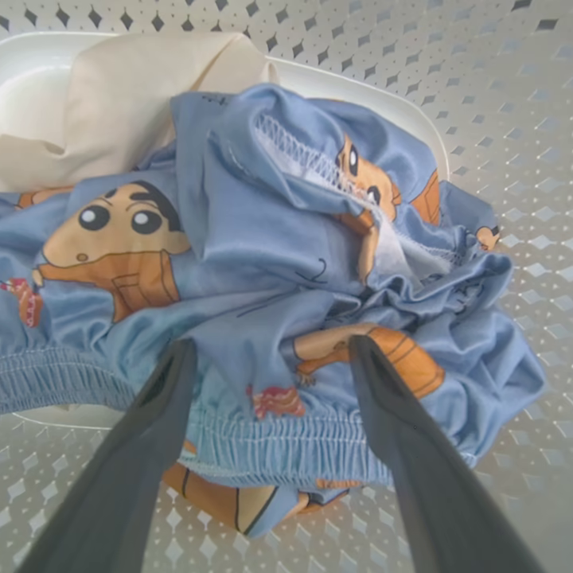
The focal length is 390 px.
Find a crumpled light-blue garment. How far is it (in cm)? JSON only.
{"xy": [251, 262], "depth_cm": 9.6}
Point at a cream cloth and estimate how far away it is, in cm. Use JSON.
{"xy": [117, 104], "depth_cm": 11.8}
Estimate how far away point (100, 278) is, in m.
0.104
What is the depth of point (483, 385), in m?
0.108
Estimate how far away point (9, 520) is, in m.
0.118
